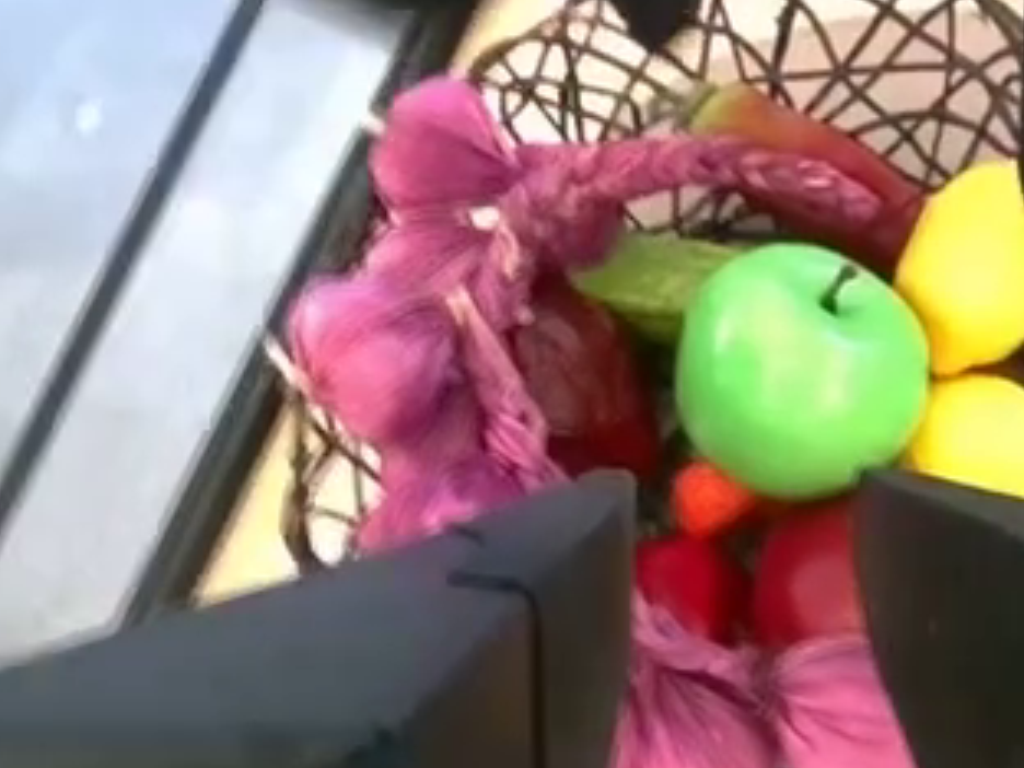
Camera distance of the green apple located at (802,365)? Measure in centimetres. The green apple located at (802,365) sits about 31.3 centimetres away.
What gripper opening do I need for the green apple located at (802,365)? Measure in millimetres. I'd estimate 78 millimetres.
